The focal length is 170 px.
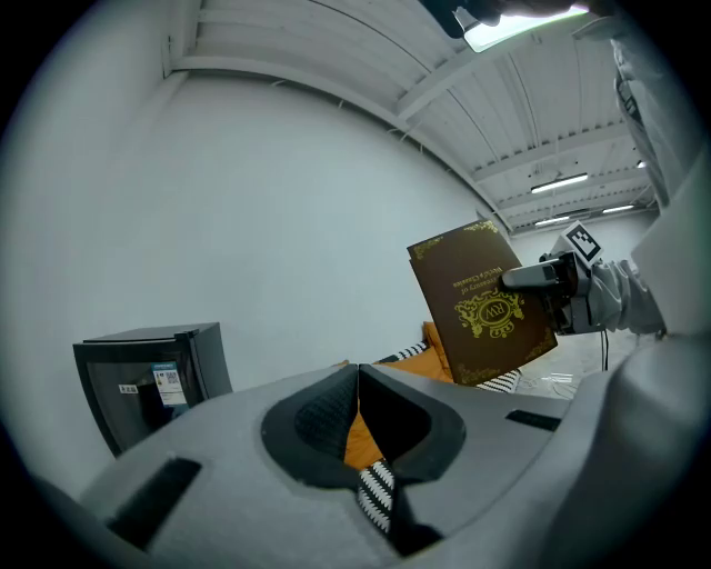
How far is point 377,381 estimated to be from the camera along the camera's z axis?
8.7 cm

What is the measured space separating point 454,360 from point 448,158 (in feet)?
8.272

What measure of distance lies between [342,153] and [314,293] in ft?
3.370

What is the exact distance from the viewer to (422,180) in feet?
5.254

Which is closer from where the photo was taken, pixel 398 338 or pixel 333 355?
pixel 333 355

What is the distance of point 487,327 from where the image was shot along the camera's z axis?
192 millimetres

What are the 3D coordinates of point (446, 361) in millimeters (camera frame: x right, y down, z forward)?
(671, 594, 1105)

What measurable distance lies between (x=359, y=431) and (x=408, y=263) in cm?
112.8

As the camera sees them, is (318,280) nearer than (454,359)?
No

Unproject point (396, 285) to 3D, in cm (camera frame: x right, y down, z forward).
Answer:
(28.2, 1.6, 117.9)

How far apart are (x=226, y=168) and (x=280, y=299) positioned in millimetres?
737

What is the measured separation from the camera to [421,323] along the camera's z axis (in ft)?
4.265

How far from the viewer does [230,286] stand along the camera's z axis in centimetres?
63.1

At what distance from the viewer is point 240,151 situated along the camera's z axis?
661 millimetres

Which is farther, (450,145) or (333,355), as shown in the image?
(450,145)

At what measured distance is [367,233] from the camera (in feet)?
3.555

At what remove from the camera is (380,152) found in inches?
50.43

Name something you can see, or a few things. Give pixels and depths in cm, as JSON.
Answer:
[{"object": "book", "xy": [484, 299], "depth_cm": 20.2}]
